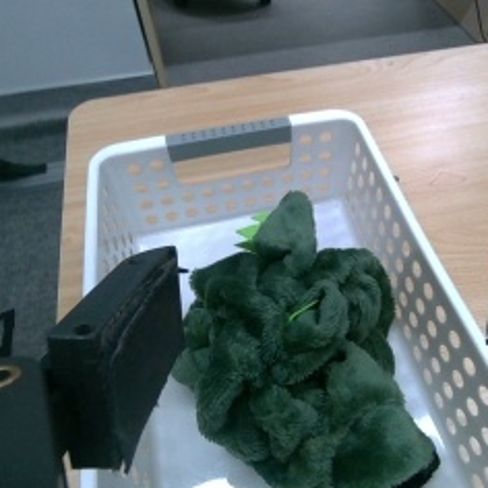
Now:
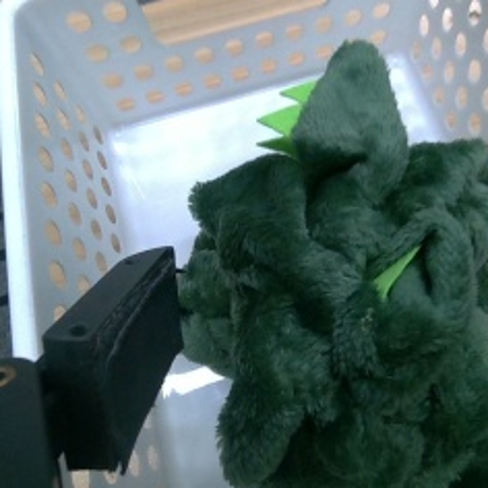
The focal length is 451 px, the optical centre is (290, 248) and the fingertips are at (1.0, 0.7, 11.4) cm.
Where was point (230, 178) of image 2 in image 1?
[217, 265]
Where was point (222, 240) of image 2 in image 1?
[207, 293]
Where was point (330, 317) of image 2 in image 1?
[262, 328]
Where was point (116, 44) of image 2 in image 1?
[153, 183]
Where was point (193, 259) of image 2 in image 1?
[189, 313]
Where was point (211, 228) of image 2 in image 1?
[202, 293]
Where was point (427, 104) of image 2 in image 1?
[353, 231]
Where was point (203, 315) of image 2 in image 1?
[192, 348]
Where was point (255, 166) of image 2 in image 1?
[232, 258]
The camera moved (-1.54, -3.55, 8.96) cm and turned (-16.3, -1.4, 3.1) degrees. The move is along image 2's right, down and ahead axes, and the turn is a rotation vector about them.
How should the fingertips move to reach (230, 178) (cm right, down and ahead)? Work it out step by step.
Same point in image 1: (217, 265)
Lens distortion: small
Corrected for the turn = (217, 265) rotated by (16.3, 1.4, -3.1) degrees = (224, 138)
Disparity in y = 138 - 178 = -40 px
Pixels from centre = 138 - 248 = -110 px
Depth = (focal length · move down - pixels from centre · move ahead) / disparity = (451 · (-3.55) - (-110) · 8.96) / (-40) = (-1601.05 - (-985.6)) / (-40) = -615.45 / (-40) = 15.4 cm
Right of the camera = (x - centre x) · depth / focal length = (230 - 290) · 15.4 / 451 = -2.0 cm
Down from the camera = (y - centre y) · depth / focal length = (178 - 248) · 15.4 / 451 = -2.4 cm
Offset = (right, down, depth) - fingertips = (-2.0, -2.4, 15.4) - (1.0, 0.7, 11.4) = (-3.0, -3.1, 4.0) cm
Would the fingertips close on that exact spot? no
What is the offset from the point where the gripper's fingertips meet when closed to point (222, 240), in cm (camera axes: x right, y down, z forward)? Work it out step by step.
Same point in image 1: (207, 293)
Lens distortion: small
Corrected for the turn = (207, 293) rotated by (16.3, 1.4, -3.1) degrees = (217, 168)
Disparity in y = 168 - 240 = -72 px
Pixels from centre = 168 - 248 = -80 px
Depth = (focal length · move down - pixels from centre · move ahead) / disparity = (451 · (-3.55) - (-80) · 8.96) / (-72) = (-1601.05 - (-716.8)) / (-72) = -884.25 / (-72) = 12.3 cm
Right of the camera = (x - centre x) · depth / focal length = (222 - 290) · 12.3 / 451 = -1.9 cm
Down from the camera = (y - centre y) · depth / focal length = (240 - 248) · 12.3 / 451 = -0.2 cm
Offset = (right, down, depth) - fingertips = (-1.9, -0.2, 12.3) - (1.0, 0.7, 11.4) = (-2.9, -0.9, 0.9) cm
Would the fingertips close on that exact spot? maybe
